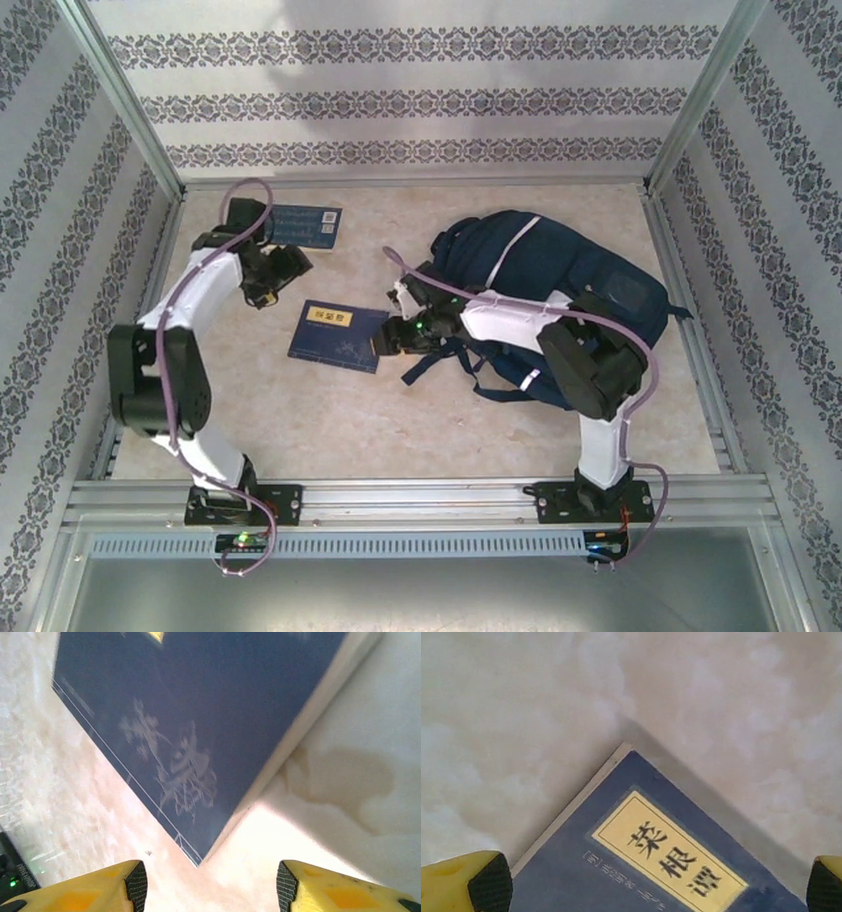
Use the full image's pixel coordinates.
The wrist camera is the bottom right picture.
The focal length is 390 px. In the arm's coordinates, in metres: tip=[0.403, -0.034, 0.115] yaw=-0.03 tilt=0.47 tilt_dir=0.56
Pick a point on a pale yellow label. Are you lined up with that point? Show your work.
Pale yellow label: pixel (670, 855)
Spot straight below the gripper: (575, 762)
Offset right in the picture: about 0.046 m
Offset up in the picture: about -0.053 m
Picture right, in the arm's axes = (cos(yaw), sin(yaw)) = (cos(-0.03), sin(-0.03)) = (1.000, -0.030)
Picture up, in the arm's axes = (-sin(yaw), cos(yaw)) = (0.030, 1.000)
Move = offset right * picture right + offset up * picture up = 0.046 * (1.000, -0.030) + (-0.053) * (0.030, 1.000) = (0.044, -0.054) m
New position = tip + move = (0.403, -0.034) + (0.044, -0.054) = (0.447, -0.088) m
Distance to move = sqrt(0.044^2 + (-0.054)^2) = 0.070 m
Lined up (within 0.02 m)? 0.070 >= 0.02, so no
